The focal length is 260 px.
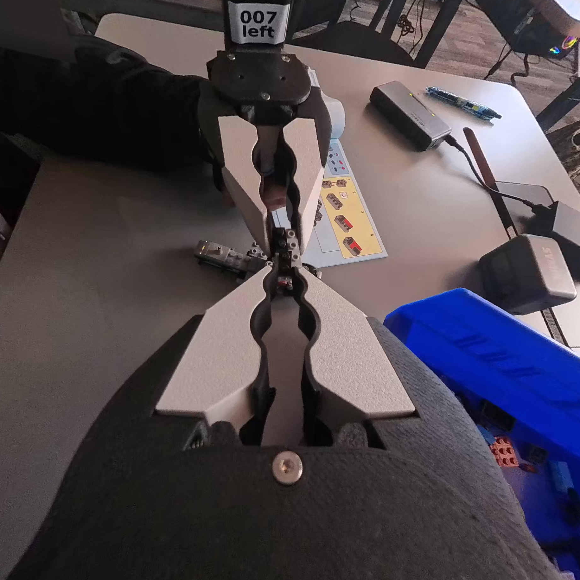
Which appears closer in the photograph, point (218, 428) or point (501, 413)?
point (218, 428)

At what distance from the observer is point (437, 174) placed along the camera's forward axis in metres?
0.384

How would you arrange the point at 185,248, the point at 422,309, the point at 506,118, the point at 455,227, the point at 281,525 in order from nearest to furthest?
the point at 281,525
the point at 422,309
the point at 185,248
the point at 455,227
the point at 506,118

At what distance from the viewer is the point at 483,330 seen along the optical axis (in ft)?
0.637

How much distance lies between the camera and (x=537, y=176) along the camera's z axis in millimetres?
424

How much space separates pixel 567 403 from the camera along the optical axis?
0.207 m

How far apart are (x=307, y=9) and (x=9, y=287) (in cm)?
108.4

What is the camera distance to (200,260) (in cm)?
25.7

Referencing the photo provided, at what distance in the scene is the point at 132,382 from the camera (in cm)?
7.0

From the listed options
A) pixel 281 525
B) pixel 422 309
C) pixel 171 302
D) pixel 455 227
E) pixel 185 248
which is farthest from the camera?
pixel 455 227

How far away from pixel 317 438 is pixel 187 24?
1876 millimetres

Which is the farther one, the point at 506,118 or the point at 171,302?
the point at 506,118

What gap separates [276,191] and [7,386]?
26.9 centimetres

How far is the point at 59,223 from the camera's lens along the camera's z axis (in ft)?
0.834

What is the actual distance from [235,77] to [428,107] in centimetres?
41.7

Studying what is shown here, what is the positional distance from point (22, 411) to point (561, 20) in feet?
4.551

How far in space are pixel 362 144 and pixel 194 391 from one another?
0.415m

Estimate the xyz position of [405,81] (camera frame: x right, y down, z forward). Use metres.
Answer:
(0.208, -0.374, 0.466)

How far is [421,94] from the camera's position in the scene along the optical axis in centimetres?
45.8

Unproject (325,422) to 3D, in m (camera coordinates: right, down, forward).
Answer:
(0.010, 0.039, 0.074)

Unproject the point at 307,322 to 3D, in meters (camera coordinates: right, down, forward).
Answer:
(0.007, 0.014, 0.106)

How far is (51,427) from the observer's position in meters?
0.191

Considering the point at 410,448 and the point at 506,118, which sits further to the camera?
the point at 506,118
